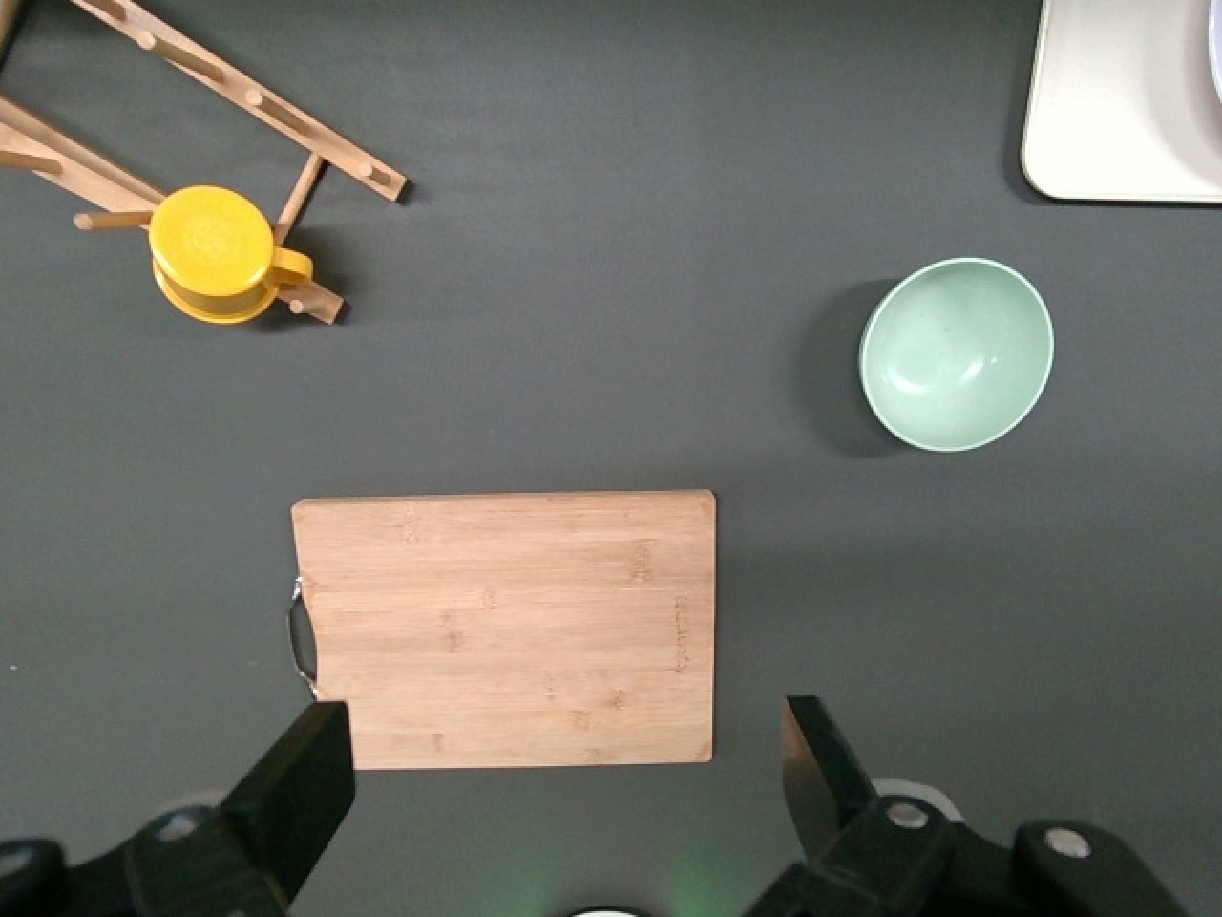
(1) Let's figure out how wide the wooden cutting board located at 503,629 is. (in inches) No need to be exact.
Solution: 13 in
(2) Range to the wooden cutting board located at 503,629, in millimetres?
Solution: 600 mm
